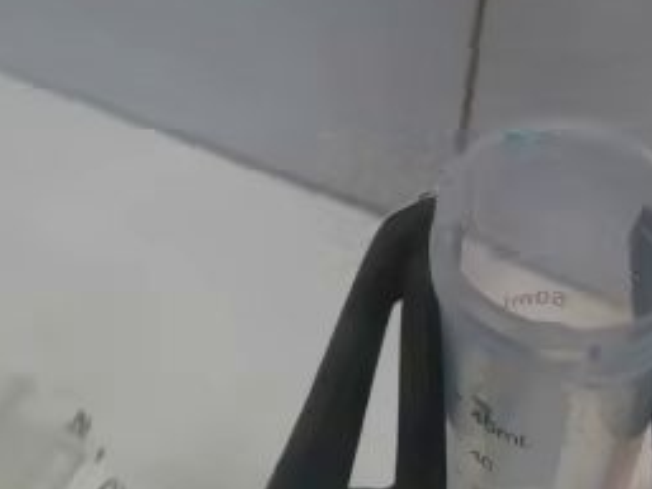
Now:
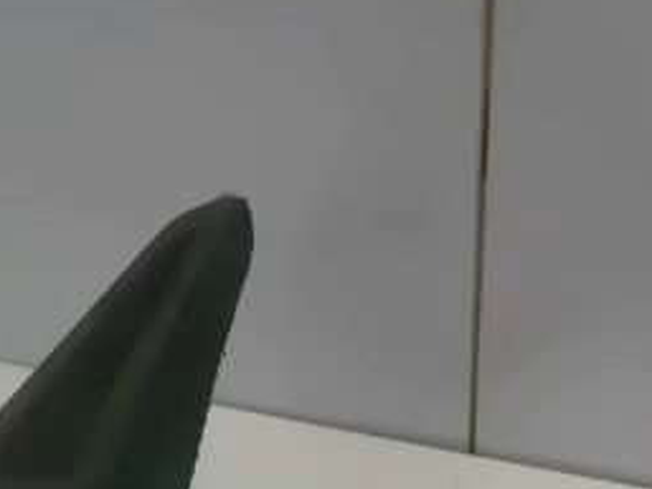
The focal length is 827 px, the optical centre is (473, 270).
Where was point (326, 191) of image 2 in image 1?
out of view
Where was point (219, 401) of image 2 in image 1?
[216, 149]
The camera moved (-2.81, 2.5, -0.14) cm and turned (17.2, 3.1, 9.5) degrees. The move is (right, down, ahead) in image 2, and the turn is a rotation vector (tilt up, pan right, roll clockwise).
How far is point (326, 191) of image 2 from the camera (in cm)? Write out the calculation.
Match in image 1: out of view, so can't triangulate
Estimated depth ≈ 35.3 cm
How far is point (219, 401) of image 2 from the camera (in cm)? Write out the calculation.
Match in image 1: (216, 149)
Lens distortion: small
Without the rotation = (216, 149) rotated by (-17.2, -3.1, -9.5) degrees = (167, 448)
Disparity in x = 167 - 219 = -52 px
Pixels from centre = 167 - 473 = -306 px
Depth = (focal length × move right - pixels from centre × move ahead) / disparity = (827 × (-2.81) - (-306) × (-0.14)) / (-52) = (-2323.87 - 42.84) / (-52) = -2366.71 / (-52) = 45.5 cm
